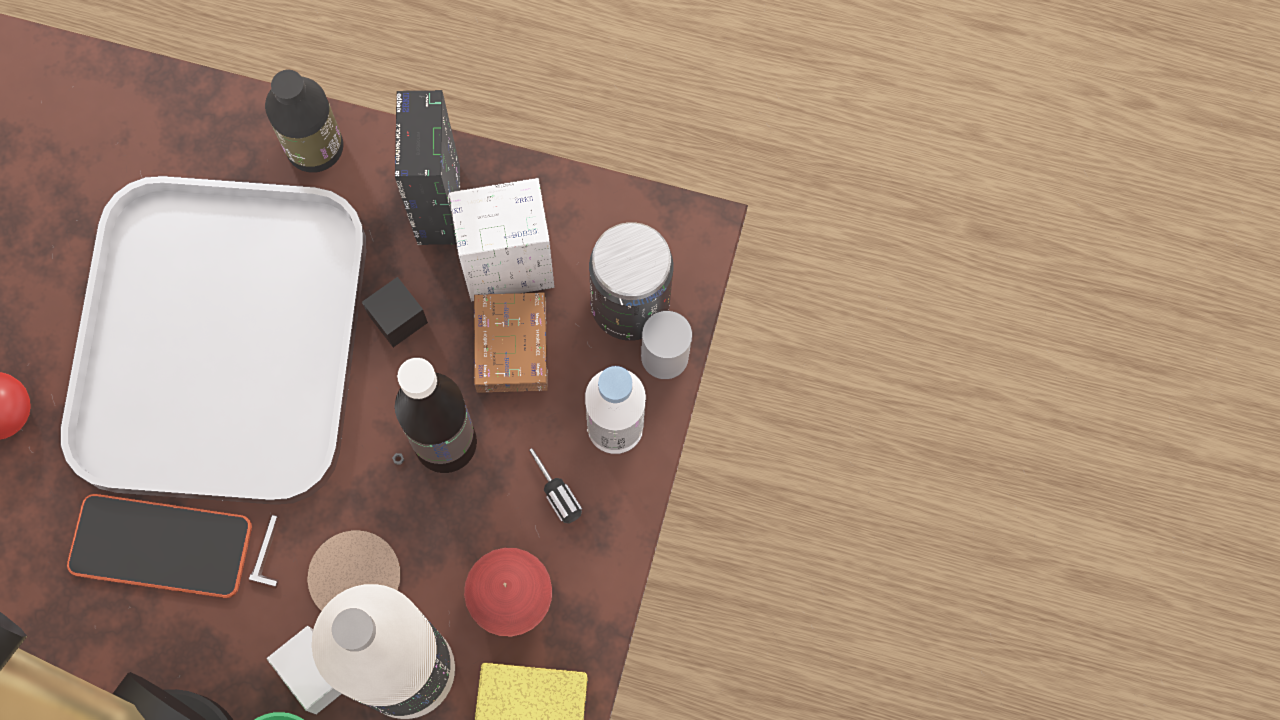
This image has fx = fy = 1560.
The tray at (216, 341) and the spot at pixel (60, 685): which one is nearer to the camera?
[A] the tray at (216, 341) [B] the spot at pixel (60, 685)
B
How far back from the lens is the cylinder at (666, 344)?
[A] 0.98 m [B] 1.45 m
B
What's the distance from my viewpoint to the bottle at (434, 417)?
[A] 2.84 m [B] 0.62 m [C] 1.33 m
C
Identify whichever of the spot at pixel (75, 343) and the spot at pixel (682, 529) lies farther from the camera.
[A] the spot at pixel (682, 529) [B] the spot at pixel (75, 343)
A
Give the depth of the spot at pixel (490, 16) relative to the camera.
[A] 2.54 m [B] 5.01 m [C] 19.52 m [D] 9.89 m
A
